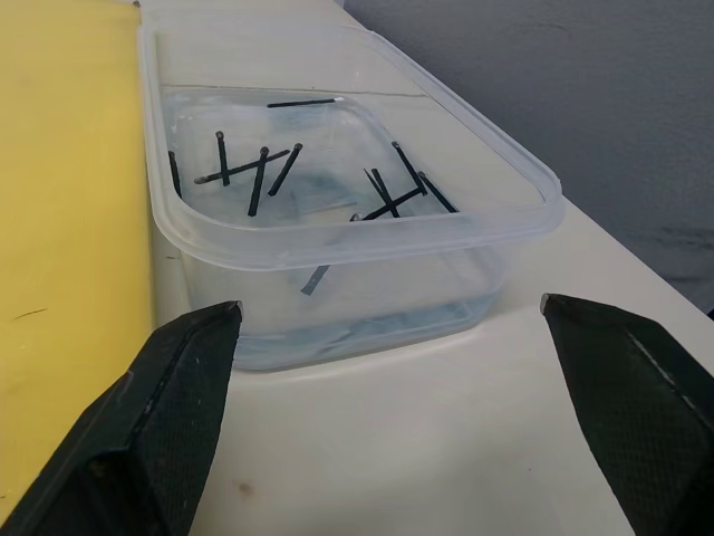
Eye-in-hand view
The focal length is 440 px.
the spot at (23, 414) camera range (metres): 0.122
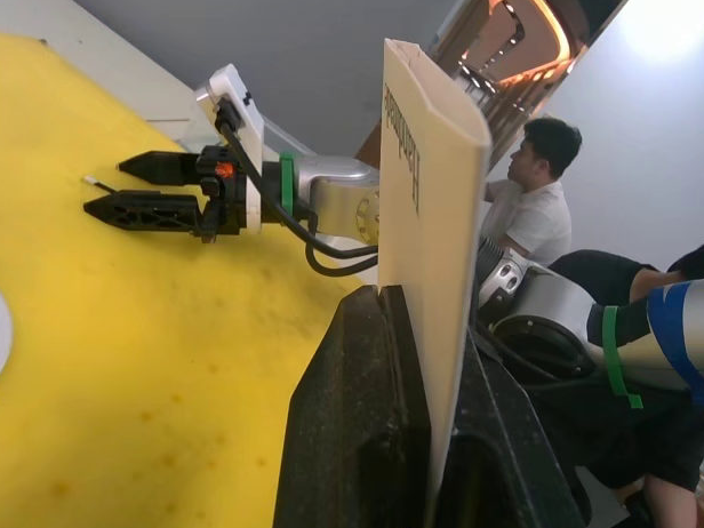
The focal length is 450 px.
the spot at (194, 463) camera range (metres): 0.199
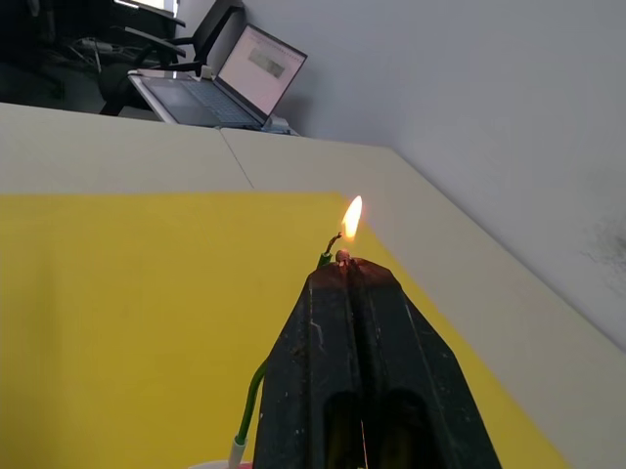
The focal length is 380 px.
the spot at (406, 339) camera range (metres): 0.067
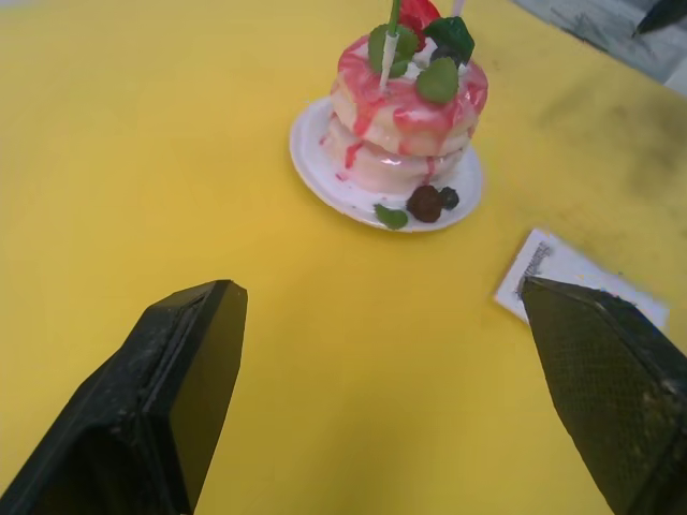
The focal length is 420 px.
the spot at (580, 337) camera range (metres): 0.076
